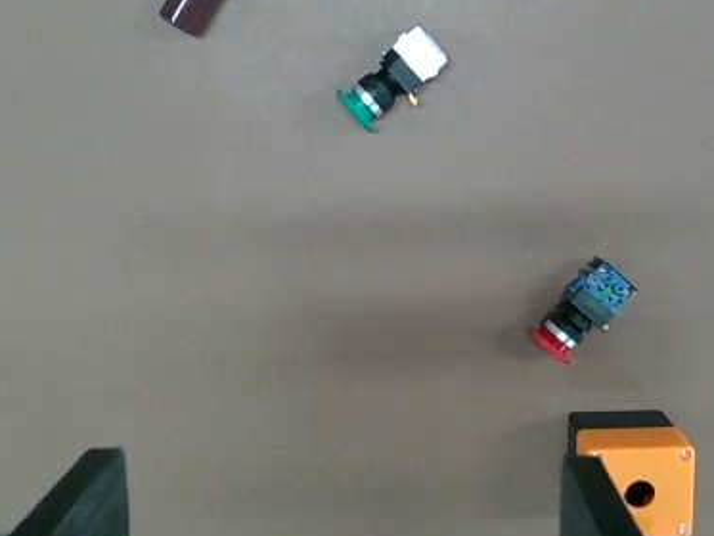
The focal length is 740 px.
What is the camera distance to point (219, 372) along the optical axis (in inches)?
23.51

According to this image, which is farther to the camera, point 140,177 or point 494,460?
point 494,460

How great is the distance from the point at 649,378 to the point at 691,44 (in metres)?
0.256

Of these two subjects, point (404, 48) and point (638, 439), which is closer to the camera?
point (404, 48)

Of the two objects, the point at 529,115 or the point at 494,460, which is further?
the point at 494,460

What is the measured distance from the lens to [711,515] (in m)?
0.600

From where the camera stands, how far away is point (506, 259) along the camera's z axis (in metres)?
0.560

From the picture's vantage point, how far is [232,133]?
0.551 metres

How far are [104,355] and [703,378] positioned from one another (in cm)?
46.9

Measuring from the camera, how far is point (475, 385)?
0.586 meters

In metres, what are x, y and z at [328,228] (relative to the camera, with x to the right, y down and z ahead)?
(-0.021, -0.030, 0.563)

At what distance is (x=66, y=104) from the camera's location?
55.4cm

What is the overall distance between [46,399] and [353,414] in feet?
0.800

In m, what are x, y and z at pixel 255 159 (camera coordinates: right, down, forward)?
(-0.075, -0.081, 0.554)

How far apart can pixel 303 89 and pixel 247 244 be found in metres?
0.125

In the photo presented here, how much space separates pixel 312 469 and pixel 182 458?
0.344 ft

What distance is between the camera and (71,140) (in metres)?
0.560

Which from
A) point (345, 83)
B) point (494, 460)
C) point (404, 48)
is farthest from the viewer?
point (494, 460)

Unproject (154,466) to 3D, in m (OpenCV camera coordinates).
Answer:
(-0.162, 0.158, 0.620)

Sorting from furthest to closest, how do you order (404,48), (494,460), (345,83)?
1. (494,460)
2. (345,83)
3. (404,48)

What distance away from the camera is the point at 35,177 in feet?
1.867

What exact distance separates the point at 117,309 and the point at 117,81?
0.574 feet

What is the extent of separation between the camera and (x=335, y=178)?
554mm
